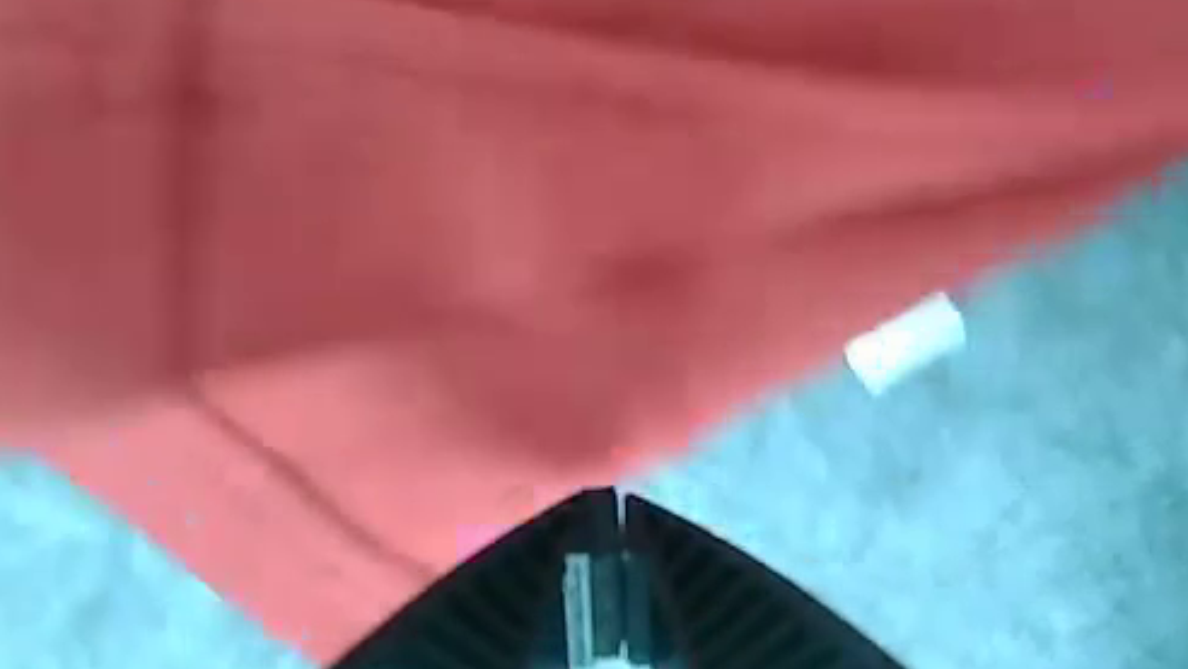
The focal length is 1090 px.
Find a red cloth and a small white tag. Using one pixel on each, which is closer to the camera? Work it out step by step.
Red cloth: at (423, 126), depth ≈ 11.0 cm
Small white tag: at (926, 332), depth ≈ 14.4 cm
Compare the depths: 11.0 < 14.4
Answer: red cloth
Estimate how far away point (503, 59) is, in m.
0.108
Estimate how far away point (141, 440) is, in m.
0.122
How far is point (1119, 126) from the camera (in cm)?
13.3
